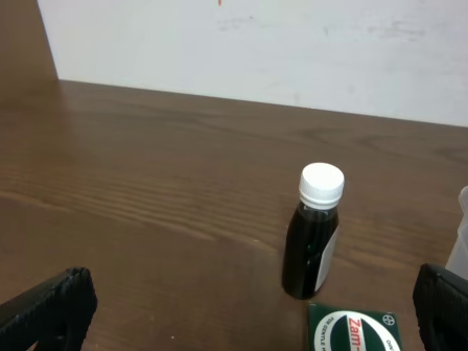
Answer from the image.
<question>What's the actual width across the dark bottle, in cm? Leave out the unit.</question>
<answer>3.5</answer>
